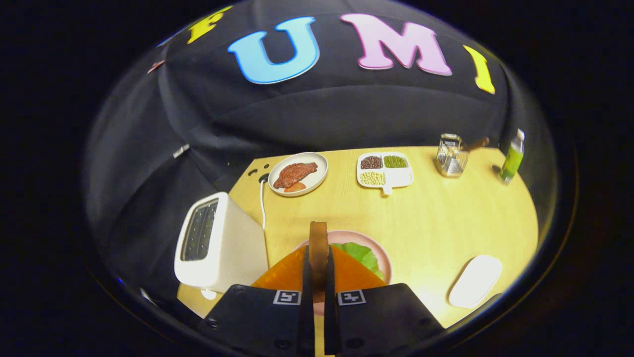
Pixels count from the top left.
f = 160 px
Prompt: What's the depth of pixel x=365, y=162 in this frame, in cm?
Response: 47.5 cm.

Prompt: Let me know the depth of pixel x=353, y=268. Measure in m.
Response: 0.099 m.

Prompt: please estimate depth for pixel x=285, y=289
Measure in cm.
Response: 7.2 cm.

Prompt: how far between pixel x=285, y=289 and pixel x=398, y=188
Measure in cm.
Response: 39.1 cm.

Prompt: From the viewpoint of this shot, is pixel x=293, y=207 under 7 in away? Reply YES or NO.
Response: NO.

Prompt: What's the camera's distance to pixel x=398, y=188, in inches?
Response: 15.3 in.

